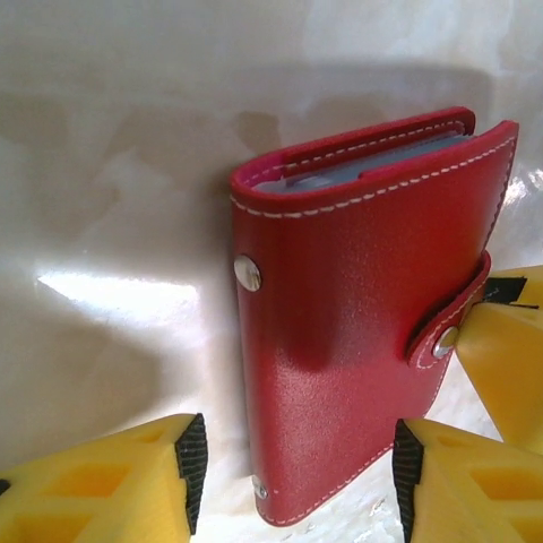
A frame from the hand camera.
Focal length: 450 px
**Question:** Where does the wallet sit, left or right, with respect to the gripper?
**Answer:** Right.

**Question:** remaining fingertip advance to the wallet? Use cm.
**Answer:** 0.6 centimeters.

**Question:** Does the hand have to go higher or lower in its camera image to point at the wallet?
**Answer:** Up.

